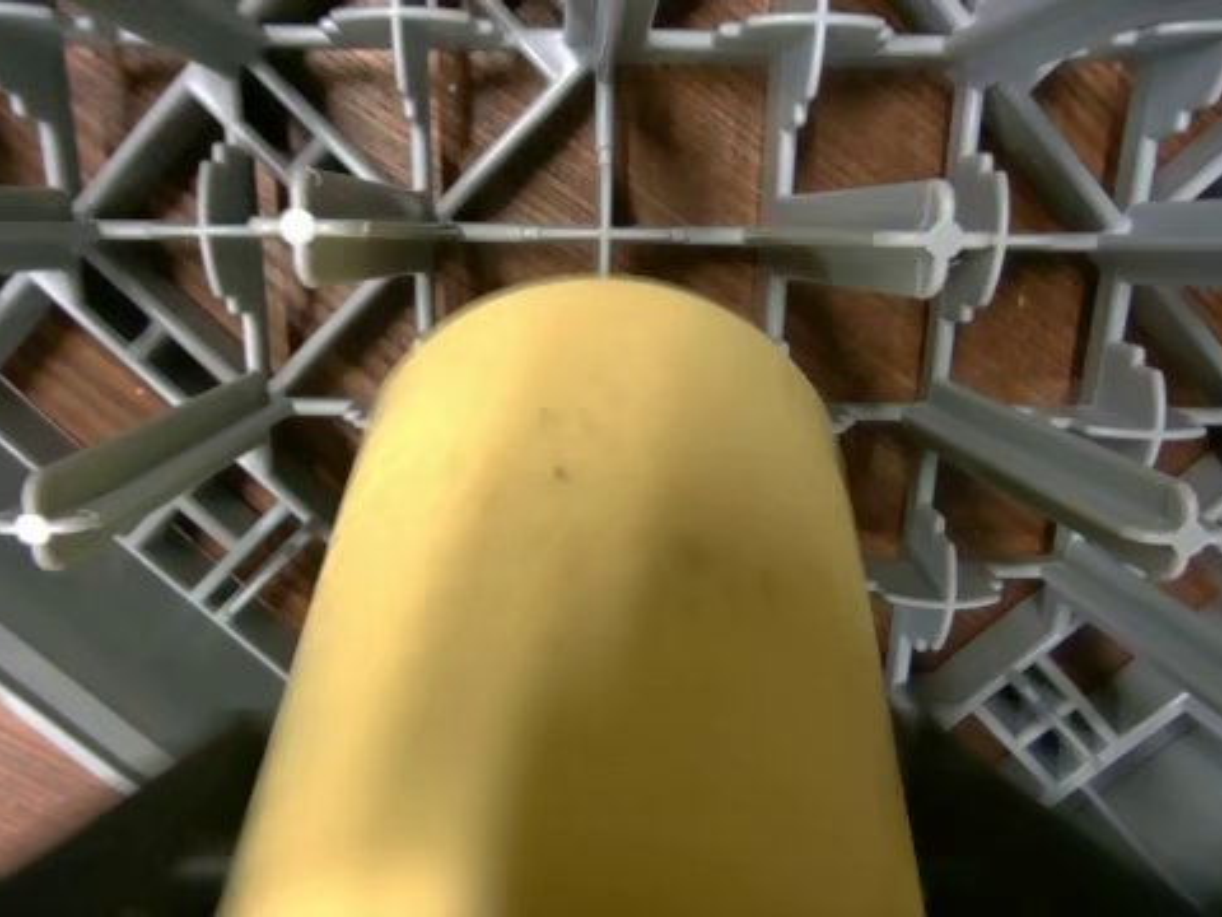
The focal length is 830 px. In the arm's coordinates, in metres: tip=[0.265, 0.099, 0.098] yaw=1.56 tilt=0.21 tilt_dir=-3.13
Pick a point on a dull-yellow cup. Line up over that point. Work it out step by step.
Dull-yellow cup: pixel (589, 615)
Going straight down, the gripper lands at: (588, 497)
Error right in the image: about 0.001 m
Error up in the image: about 0.024 m (measured parallel to the ground, though from here the point appears below the landing spot)
Image right, in the arm's axes = (cos(yaw), sin(yaw)) = (cos(1.56), sin(1.56)) = (0.011, 1.000)
Image up, in the arm's axes = (-sin(yaw), cos(yaw)) = (-1.000, 0.011)
Move = error right * image right + error up * image up = 0.001 * (0.011, 1.000) + 0.024 * (-1.000, 0.011) = (-0.024, 0.001) m
New position = tip + move = (0.265, 0.099) + (-0.024, 0.001) = (0.241, 0.100) m
Length of the move = sqrt((-0.024)^2 + 0.001^2) = 0.024 m
Lined up before moving (within 0.02 m)? 0.024 >= 0.02, so no
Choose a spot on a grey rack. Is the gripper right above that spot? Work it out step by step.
Grey rack: pixel (999, 230)
Going straight down, the gripper lands at: (588, 497)
Error right in the image: about 0.075 m
Error up in the image: about 0.062 m
Image right, in the arm's axes = (cos(yaw), sin(yaw)) = (cos(1.56), sin(1.56)) = (0.011, 1.000)
Image up, in the arm's axes = (-sin(yaw), cos(yaw)) = (-1.000, 0.011)
Move = error right * image right + error up * image up = 0.075 * (0.011, 1.000) + 0.062 * (-1.000, 0.011) = (-0.061, 0.076) m
New position = tip + move = (0.265, 0.099) + (-0.061, 0.076) = (0.204, 0.175) m
Length of the move = sqrt((-0.061)^2 + 0.076^2) = 0.097 m
Lined up (within 0.02 m)? 0.097 >= 0.02, so no
